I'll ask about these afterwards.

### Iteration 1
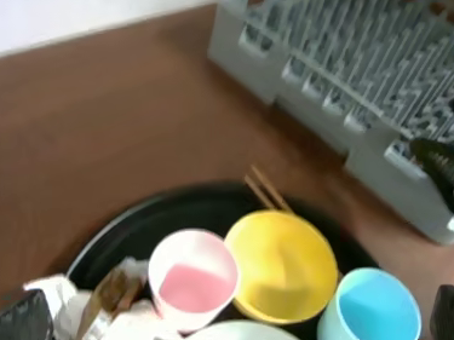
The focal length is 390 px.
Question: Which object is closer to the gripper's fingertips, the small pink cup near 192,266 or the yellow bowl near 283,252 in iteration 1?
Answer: small pink cup


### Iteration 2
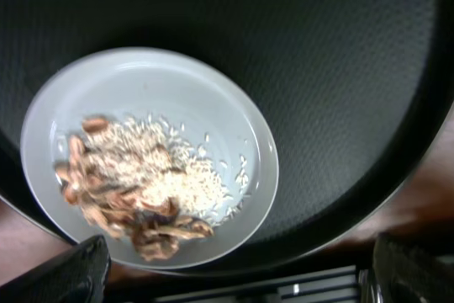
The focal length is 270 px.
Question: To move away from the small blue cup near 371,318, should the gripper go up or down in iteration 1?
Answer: up

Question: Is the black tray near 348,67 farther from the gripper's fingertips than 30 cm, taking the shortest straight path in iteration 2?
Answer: No

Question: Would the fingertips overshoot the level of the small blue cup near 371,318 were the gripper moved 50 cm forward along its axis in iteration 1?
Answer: Yes

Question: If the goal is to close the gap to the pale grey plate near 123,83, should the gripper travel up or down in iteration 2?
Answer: up

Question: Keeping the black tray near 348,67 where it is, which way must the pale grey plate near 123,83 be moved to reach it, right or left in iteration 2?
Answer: right

